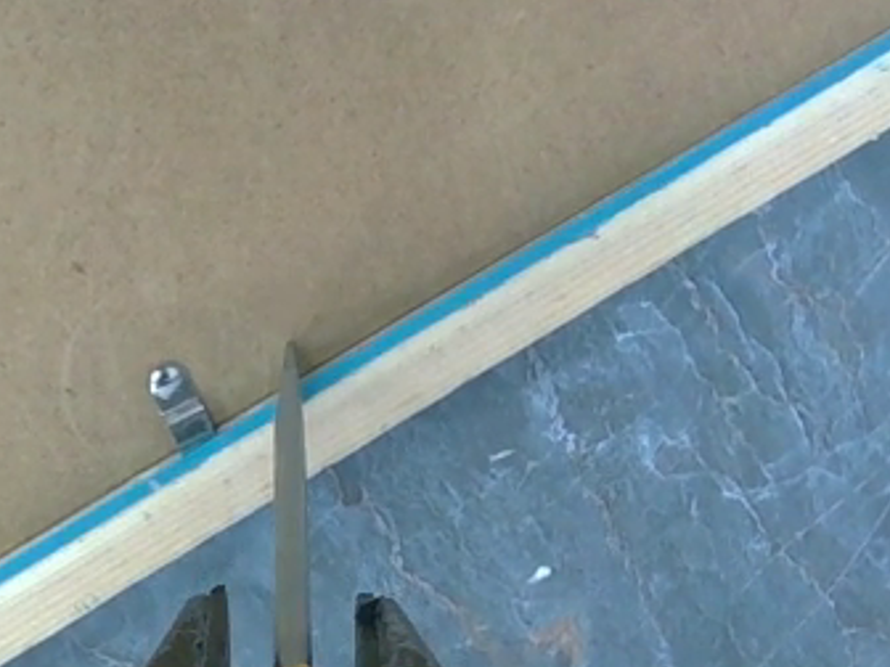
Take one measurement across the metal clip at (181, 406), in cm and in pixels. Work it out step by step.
True size: about 1.6 cm
Edge pixels: (160, 363), (198, 439)
Apparent size = sqrt((198 - 160)^2 + (439 - 363)^2) = 85 px
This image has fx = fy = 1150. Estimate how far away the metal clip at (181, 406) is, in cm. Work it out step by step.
Depth = focal length * true size / apparent size = 1150 * 1.6 / 85 = 21.6 cm
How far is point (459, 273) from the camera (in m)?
0.22
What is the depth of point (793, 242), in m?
0.26
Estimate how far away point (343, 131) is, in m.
0.21
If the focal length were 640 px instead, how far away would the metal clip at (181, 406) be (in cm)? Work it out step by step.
Depth = focal length * true size / apparent size = 640 * 1.6 / 85 = 12.0 cm
